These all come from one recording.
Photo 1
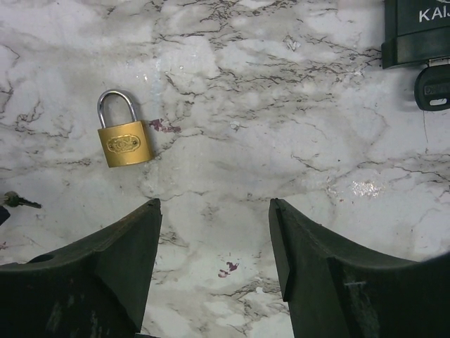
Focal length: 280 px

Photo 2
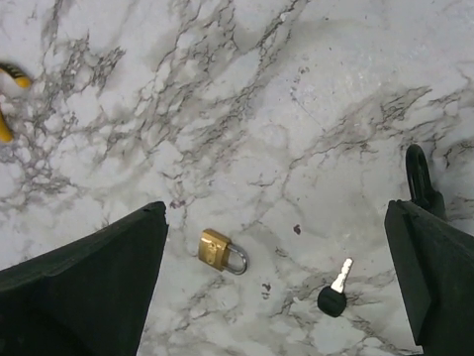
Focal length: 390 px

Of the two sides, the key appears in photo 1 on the left.
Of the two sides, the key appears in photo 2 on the right.
